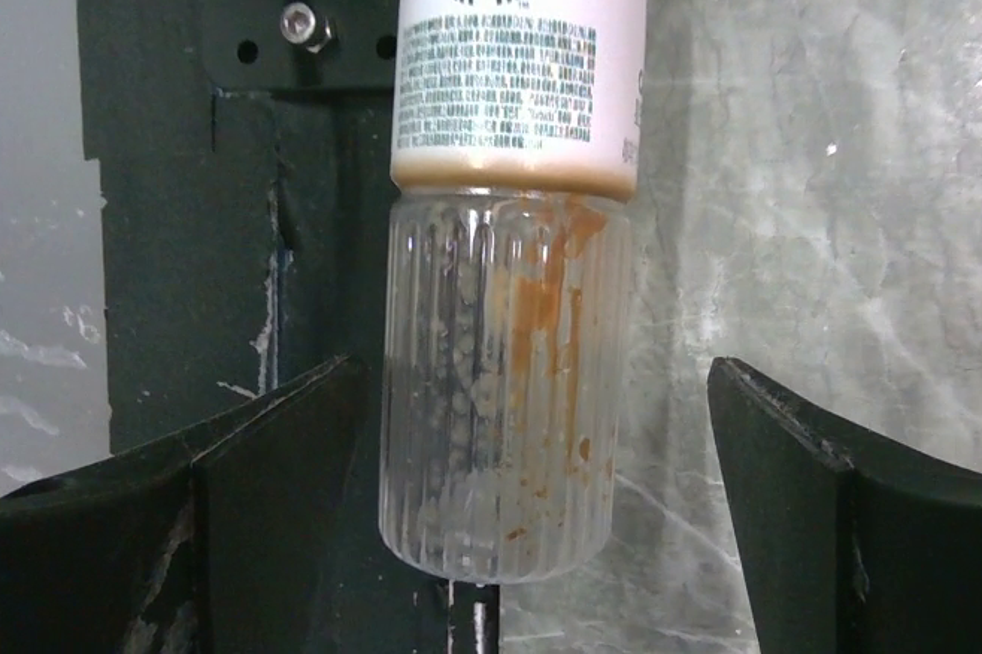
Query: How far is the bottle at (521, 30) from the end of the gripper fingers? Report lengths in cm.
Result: About 7.4 cm
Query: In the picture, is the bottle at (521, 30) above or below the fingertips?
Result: Above
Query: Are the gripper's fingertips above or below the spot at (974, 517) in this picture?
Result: Above
